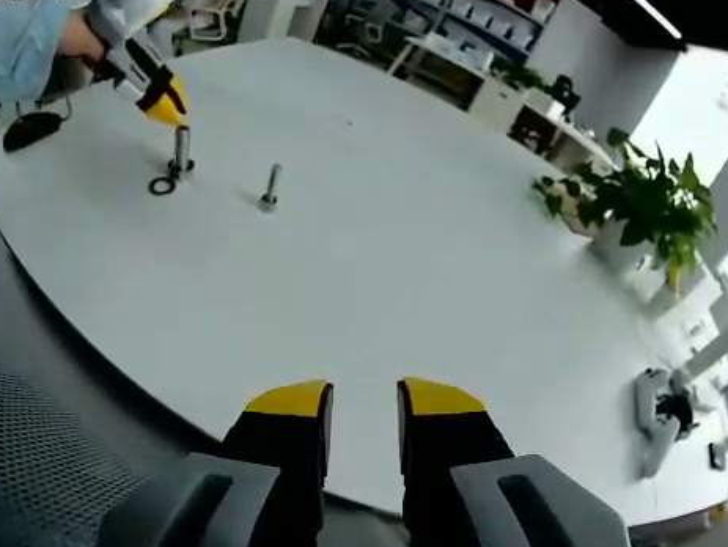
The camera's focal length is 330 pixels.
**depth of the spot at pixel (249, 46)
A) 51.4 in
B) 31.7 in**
B)

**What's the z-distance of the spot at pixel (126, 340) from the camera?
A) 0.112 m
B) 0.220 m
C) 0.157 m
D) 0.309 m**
B)

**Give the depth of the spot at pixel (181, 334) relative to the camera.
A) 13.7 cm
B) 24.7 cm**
B)

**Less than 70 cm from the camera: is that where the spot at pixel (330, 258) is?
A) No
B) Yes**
B)

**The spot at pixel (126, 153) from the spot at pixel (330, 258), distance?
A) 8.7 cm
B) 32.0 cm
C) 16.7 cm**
B)

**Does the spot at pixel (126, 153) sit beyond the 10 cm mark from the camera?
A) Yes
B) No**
A)

